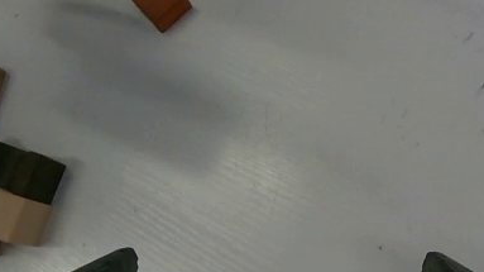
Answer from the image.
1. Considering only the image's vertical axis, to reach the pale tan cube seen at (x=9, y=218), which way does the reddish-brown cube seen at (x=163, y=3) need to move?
Down
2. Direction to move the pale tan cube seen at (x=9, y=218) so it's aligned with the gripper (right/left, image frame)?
Right
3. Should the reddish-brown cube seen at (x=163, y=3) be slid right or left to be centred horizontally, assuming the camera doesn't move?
Right
